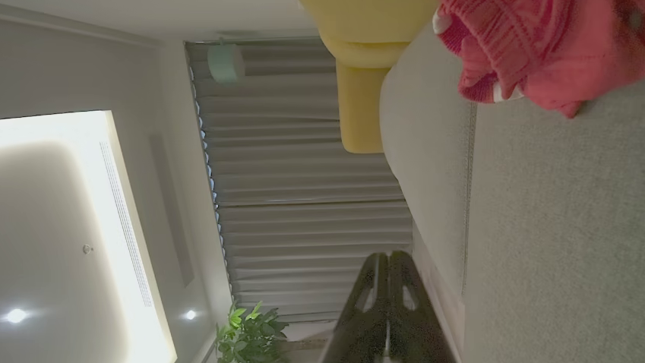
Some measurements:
Less than 8 feet from the camera: is that where the surface at column 246, row 50 is?
No
Checking: how far is the surface at column 276, row 77 from my camera right now?
12.2 feet
Could you figure out which of the surface at column 156, row 327 and the surface at column 627, row 323 is farther away?
The surface at column 156, row 327
what is distance of the surface at column 90, row 317 to the camera
8.4 feet
Need the closer of the surface at column 279, row 66 and the surface at column 3, row 53 to the camera.
The surface at column 3, row 53
So how far is the surface at column 156, row 327 from the surface at column 3, row 53?
7.2 feet
